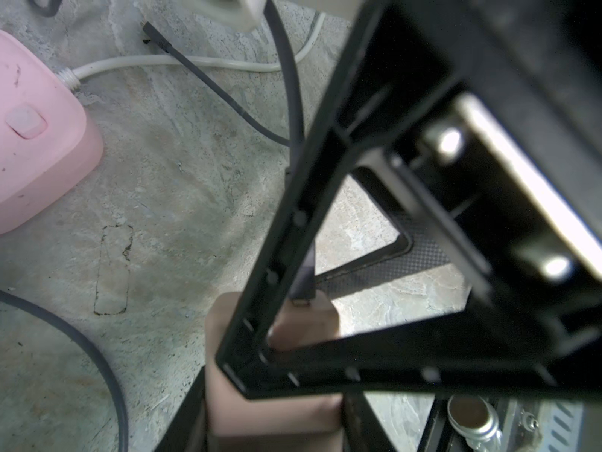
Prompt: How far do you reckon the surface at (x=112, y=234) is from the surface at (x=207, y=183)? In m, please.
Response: The distance is about 0.07 metres.

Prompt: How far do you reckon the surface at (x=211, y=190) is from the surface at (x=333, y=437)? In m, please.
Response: The distance is about 0.16 metres.

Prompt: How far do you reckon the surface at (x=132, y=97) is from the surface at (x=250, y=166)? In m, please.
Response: The distance is about 0.10 metres.

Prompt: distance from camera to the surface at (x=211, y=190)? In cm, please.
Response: Maybe 18 centimetres.

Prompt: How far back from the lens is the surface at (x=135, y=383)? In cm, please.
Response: Depth: 14 centimetres.

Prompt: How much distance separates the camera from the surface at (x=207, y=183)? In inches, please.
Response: Its depth is about 7 inches.

